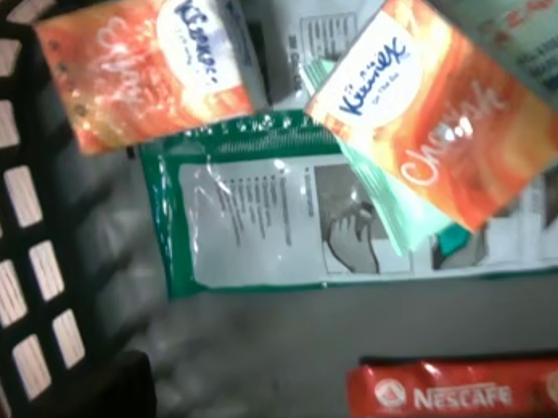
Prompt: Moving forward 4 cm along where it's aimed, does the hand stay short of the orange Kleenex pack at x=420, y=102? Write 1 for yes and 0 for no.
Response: 1

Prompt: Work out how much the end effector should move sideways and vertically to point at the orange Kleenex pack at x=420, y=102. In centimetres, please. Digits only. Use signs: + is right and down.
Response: [+2.1, -2.7]

